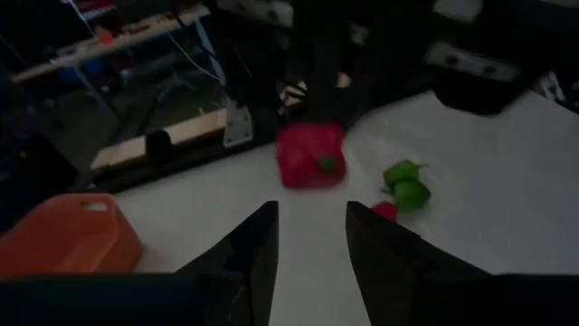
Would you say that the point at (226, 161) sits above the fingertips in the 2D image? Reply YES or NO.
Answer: YES
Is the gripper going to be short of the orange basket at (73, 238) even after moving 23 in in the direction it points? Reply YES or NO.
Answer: NO
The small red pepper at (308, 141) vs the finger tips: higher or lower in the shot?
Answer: higher
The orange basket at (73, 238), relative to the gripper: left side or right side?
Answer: left
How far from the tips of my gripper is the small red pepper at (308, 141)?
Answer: 0.028 m
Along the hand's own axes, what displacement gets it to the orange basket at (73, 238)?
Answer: left by 0.316 m, down by 0.179 m, forward by 0.249 m
